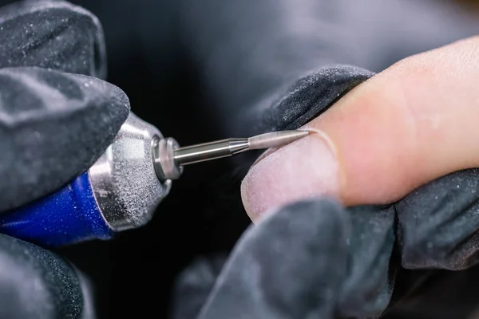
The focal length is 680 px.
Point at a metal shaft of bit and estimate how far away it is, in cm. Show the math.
Position in the image: (234, 147)
Opposite edges: (175, 158), (309, 132)
Apparent size = sqrt((309 - 175)^2 + (158 - 132)^2) = 136 px
Physical size ≈ 1.9 cm
Depth = focal length * physical size / apparent size = 680 * 1.9 / 136 = 9.5 cm
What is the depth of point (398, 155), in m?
0.089
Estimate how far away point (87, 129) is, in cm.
8.9
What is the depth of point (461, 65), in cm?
9.2
